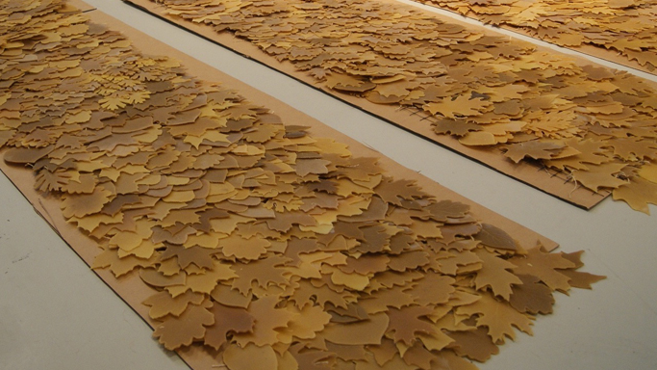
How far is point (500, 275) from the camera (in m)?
1.37
